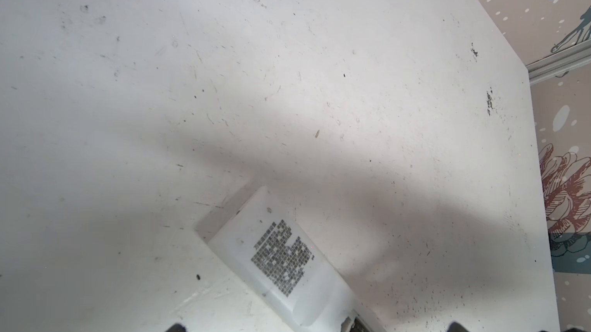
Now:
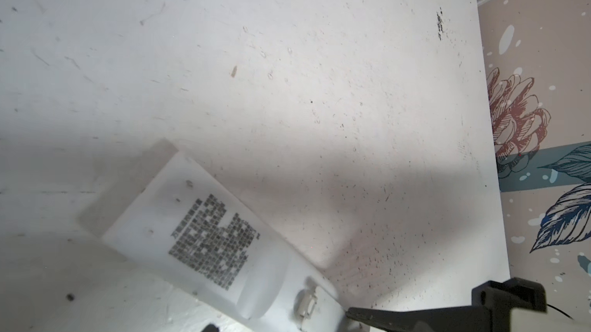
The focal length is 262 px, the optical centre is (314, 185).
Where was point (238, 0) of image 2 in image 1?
[325, 84]
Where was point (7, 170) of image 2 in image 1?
[182, 186]
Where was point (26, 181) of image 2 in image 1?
[190, 194]
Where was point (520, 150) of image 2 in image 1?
[577, 229]
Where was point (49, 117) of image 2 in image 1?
[208, 156]
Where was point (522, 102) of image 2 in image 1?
[579, 180]
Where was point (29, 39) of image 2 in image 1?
[207, 108]
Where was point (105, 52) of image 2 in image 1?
[243, 117]
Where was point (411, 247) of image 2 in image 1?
[449, 305]
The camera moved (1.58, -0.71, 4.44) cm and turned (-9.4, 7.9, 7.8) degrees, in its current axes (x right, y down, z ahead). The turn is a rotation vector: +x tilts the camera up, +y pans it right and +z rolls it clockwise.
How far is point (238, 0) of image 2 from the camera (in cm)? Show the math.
Match in image 1: (325, 84)
Lens distortion: small, but non-square pixels can throw off triangulation
Estimated depth ~ 17.6 cm
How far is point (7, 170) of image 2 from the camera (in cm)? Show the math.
Match in image 1: (182, 186)
Lens distortion: small
Corrected for the turn = (182, 186) rotated by (9.4, -7.9, -7.8) degrees = (130, 163)
Parallax in x = 130 - 7 = 123 px
Pixels from centre = 130 - 314 = -184 px
Depth = (focal length * move right - pixels from centre * move ahead) / parallax = (262 * 1.58 - (-184) * 4.44) / 123 = (413.96 - (-816.96)) / 123 = 1230.92 / 123 = 10.0 cm
